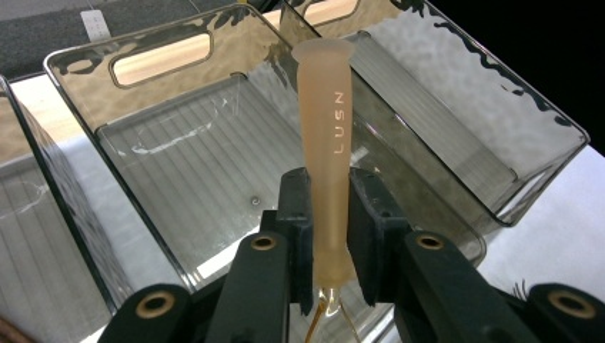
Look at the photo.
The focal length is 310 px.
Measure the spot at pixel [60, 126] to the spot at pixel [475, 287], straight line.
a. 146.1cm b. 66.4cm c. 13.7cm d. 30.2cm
d
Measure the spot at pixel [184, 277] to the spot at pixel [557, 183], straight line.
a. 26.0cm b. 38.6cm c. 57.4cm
b
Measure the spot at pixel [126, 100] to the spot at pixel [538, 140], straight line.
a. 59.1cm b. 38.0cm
b
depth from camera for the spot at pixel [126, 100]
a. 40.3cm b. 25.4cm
b
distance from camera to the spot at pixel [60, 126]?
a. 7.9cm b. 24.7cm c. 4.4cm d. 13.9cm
b
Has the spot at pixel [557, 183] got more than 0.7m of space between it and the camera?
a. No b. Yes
a
